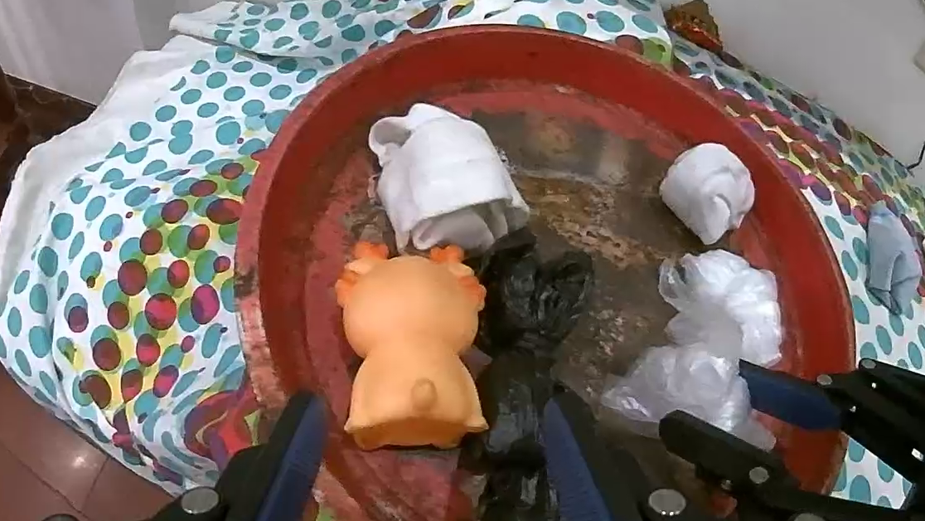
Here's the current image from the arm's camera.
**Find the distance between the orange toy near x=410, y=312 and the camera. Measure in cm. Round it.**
18 cm.

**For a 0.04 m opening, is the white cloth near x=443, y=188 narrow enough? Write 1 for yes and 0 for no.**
0

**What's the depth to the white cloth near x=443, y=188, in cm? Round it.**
20 cm.

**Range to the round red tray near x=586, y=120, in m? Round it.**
0.31 m.

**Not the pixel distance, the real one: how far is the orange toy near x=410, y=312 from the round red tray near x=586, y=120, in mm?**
201 mm.

